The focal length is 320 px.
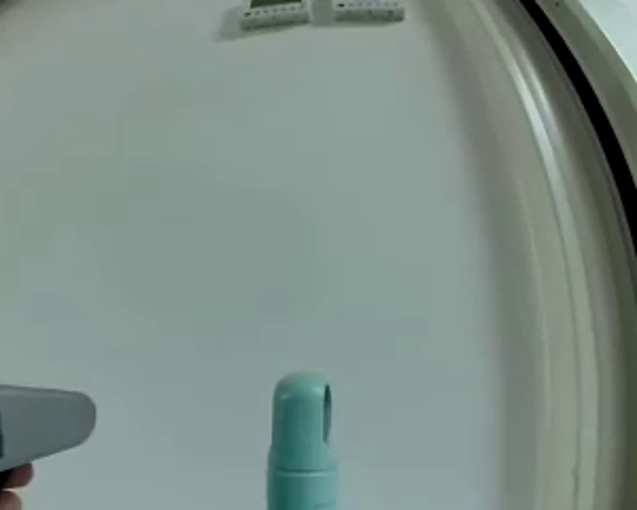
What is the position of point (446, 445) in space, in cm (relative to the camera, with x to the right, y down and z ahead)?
(9.7, 13.1, 19.6)

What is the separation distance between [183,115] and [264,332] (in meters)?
0.260

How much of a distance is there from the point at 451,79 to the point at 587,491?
404mm

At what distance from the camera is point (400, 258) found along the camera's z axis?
258 mm

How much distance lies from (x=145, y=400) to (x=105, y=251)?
15.1cm

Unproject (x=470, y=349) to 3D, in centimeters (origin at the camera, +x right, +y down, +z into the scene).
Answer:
(11.7, 6.6, 22.5)

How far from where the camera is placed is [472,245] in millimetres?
261

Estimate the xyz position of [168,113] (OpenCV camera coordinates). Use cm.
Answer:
(-16.1, -16.5, 34.8)

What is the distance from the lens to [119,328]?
0.247 meters

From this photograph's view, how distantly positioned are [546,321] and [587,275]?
5.0cm

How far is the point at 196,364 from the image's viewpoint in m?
0.230

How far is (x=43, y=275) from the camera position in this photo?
27.9cm

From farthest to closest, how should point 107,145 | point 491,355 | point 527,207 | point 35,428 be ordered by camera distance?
point 107,145
point 527,207
point 491,355
point 35,428

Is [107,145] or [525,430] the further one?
[107,145]

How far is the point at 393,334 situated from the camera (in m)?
0.233

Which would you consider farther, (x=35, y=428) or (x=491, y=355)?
(x=491, y=355)

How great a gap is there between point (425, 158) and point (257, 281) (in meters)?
0.187

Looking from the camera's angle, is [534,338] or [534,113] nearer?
[534,338]

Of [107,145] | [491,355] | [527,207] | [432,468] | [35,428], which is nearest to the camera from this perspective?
[35,428]

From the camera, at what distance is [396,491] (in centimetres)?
18.3

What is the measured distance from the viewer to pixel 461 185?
0.938 feet

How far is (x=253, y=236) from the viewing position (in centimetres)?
27.3

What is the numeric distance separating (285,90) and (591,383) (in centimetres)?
38.2
